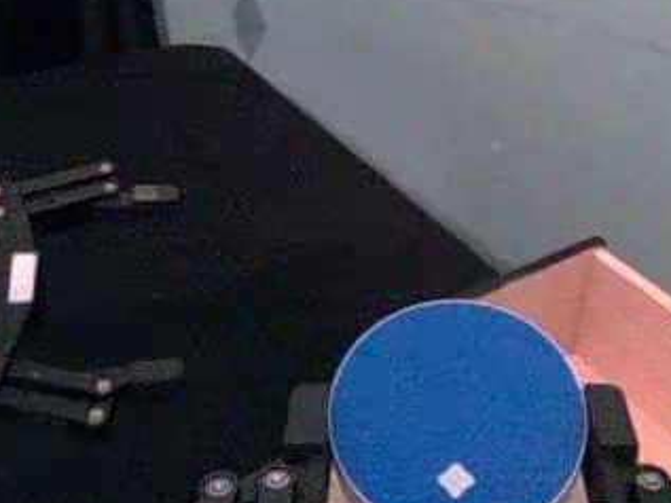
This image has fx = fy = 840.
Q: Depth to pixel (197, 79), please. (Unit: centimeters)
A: 74.7 centimeters
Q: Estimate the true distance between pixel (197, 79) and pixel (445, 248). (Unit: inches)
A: 12.4 inches
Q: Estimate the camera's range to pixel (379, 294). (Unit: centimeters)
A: 51.5 centimeters
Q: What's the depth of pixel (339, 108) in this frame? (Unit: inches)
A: 25.9 inches
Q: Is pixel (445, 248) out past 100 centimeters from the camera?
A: Nope
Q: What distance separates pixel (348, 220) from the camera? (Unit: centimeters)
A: 57.7 centimeters
